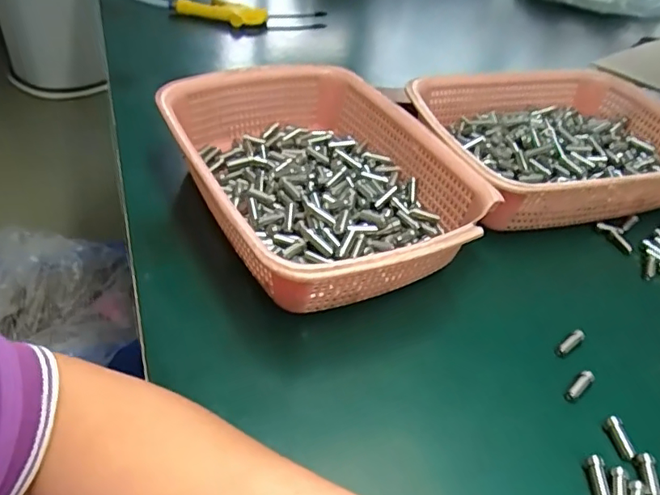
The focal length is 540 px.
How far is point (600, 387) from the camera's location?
1.279 feet

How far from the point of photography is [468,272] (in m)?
0.46

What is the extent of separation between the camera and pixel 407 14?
117.9 cm

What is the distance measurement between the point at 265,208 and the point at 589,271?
0.30m

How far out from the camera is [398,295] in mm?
436

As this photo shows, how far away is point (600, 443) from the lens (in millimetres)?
359

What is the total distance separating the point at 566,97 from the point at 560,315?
348 mm

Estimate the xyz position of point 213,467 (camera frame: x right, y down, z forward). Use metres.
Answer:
(-0.056, 0.106, 0.259)

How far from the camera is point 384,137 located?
1.787 ft

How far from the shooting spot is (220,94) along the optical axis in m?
0.53

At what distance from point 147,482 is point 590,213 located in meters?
0.46

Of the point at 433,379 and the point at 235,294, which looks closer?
the point at 433,379

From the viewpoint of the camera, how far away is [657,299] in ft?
1.56

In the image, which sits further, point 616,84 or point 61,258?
point 61,258

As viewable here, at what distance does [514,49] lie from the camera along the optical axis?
124.6 cm

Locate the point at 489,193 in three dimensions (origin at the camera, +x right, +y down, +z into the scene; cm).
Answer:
(13.1, -4.4, 44.2)

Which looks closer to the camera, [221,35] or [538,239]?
[538,239]

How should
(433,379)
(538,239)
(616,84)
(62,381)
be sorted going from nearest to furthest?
(62,381) < (433,379) < (538,239) < (616,84)

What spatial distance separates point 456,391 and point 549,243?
0.22 metres

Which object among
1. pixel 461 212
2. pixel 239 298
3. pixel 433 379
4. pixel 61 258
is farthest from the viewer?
pixel 61 258

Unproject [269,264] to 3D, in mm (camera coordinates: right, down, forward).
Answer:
(-39, 11, 351)

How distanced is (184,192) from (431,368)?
28.8cm

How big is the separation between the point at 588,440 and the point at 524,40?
42.60 inches
